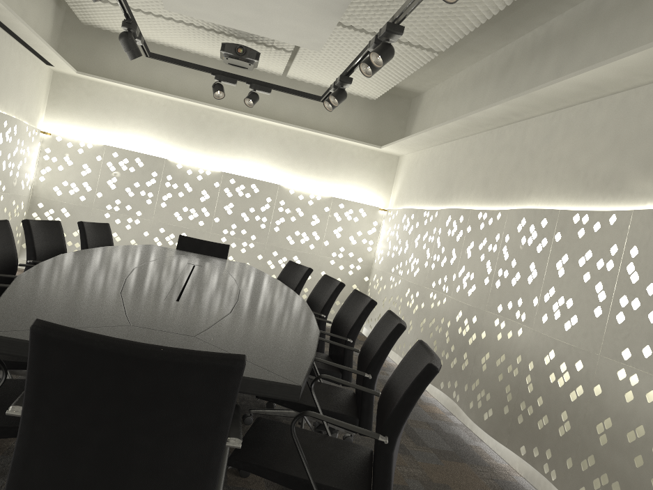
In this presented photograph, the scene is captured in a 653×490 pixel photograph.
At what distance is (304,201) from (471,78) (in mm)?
2257

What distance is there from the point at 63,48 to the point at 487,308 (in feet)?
16.4

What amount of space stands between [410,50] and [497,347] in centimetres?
234

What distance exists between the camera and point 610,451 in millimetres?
2495

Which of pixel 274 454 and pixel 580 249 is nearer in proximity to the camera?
pixel 274 454

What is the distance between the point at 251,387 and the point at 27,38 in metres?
4.56

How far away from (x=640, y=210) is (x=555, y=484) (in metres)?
1.30

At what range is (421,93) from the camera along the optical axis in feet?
21.5

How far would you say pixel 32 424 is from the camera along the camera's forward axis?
123cm

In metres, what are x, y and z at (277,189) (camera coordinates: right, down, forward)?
(-0.52, -0.59, 6.57)

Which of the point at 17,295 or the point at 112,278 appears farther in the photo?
the point at 112,278

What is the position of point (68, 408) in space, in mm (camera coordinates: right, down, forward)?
(-508, 323, 1221)

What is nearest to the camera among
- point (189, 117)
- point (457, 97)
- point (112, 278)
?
point (112, 278)

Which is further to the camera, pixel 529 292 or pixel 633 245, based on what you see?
pixel 529 292

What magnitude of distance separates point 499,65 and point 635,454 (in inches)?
124

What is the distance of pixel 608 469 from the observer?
248 centimetres

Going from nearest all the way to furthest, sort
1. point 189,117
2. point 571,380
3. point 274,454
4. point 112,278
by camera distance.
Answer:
point 274,454 < point 112,278 < point 571,380 < point 189,117

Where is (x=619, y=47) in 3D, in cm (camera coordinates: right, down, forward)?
(150, -102, 317)

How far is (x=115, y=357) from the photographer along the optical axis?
3.85 ft

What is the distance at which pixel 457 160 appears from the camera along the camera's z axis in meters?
5.11

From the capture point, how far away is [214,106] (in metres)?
6.33

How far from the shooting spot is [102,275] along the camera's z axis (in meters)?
2.58

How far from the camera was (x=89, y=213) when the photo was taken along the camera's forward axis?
20.6 feet
